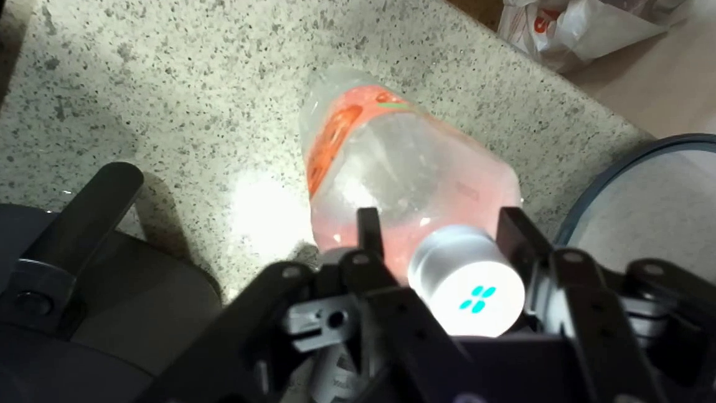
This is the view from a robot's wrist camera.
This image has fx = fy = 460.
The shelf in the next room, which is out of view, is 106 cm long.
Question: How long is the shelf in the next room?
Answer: 106 cm

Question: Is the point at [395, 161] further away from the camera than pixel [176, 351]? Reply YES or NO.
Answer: NO

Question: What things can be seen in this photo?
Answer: A clear bottle with pink contents and a white cap, a dark object with a black handle, a round-rimmed object, a plastic bag and a black gripper.

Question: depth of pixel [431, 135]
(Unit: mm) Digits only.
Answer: 187

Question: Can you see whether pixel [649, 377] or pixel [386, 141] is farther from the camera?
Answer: pixel [386, 141]

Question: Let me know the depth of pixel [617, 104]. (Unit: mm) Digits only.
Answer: 995

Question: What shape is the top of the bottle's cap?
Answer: Round

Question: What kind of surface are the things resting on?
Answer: A speckled, stone-like countertop

